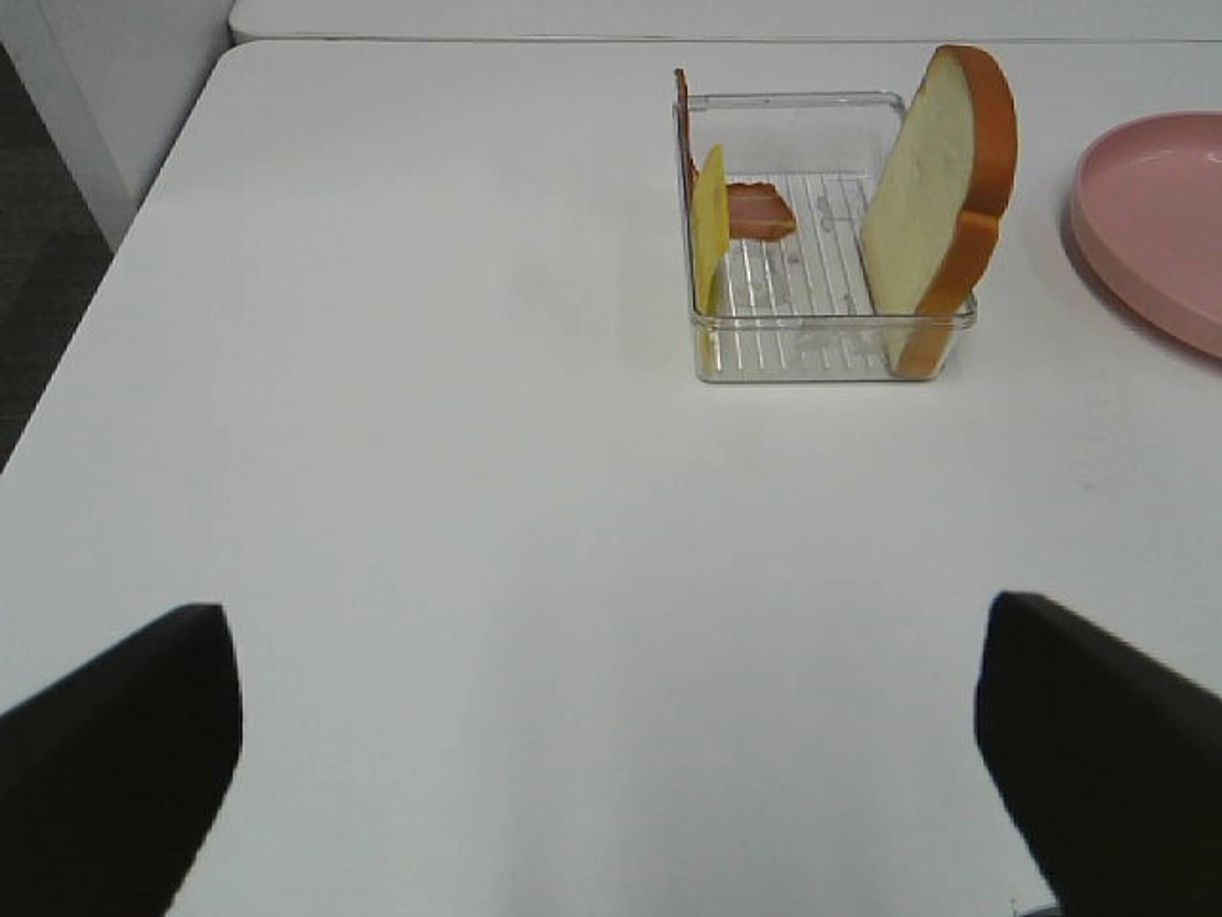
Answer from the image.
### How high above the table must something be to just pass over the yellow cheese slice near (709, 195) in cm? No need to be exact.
approx. 8 centimetres

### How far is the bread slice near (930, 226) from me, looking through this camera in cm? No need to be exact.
approx. 44 centimetres

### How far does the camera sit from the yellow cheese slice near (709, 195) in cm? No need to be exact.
approx. 46 centimetres

